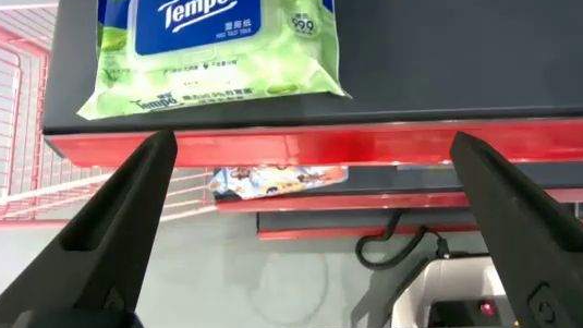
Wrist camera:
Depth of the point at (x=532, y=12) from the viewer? 264 millimeters
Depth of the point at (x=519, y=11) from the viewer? 265 millimeters
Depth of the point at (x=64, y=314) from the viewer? 66 millimeters
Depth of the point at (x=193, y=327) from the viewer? 1160 millimeters
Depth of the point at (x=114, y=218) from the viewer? 86 millimeters
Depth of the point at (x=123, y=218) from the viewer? 87 millimeters
